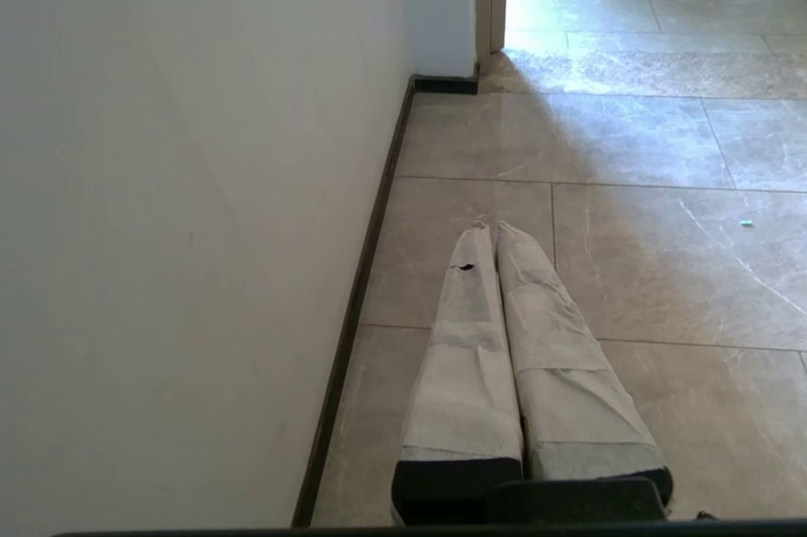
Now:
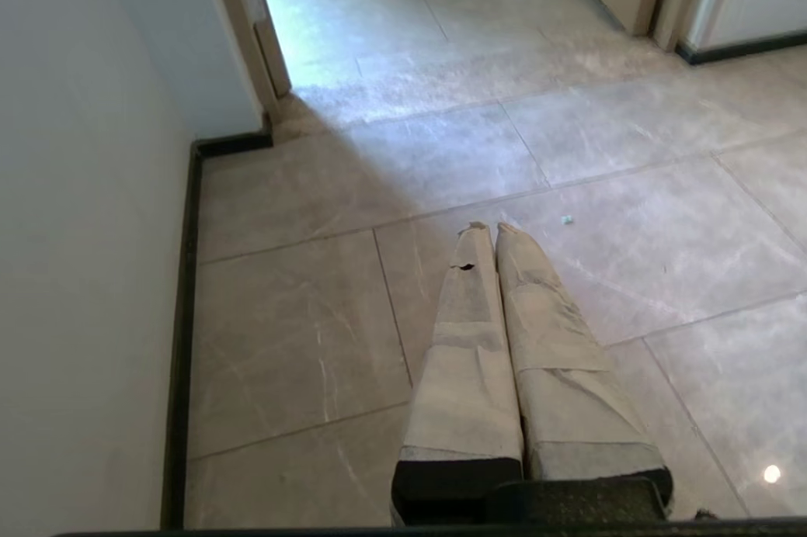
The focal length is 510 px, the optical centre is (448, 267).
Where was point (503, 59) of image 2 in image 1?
[716, 59]
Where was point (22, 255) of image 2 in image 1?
[314, 110]
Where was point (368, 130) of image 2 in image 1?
[565, 99]
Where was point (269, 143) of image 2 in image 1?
[474, 90]
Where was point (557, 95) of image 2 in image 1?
[766, 105]
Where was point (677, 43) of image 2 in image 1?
out of view
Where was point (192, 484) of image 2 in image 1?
[358, 342]
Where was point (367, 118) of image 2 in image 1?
[566, 88]
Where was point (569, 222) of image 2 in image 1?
[748, 225]
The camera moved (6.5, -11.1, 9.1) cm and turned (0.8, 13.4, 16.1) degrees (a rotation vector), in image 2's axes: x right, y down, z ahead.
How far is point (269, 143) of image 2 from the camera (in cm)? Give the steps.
Same point in image 1: (474, 90)
Lens distortion: small
Without the rotation = (474, 90) rotated by (-0.8, -13.4, -16.1) degrees = (305, 110)
Disparity in x = 305 - 269 = 36 px
Pixels from centre = 305 - 448 = -143 px
Depth = (focal length · move right - pixels from centre · move ahead) / disparity = (510 · 6.5 - (-143) · 9.1) / 36 = (3315 - (-1301.3)) / 36 = 4616.3 / 36 = 128.2 cm
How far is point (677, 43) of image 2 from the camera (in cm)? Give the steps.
Same point in image 1: out of view, so can't triangulate
Depth ≈ 149.6 cm
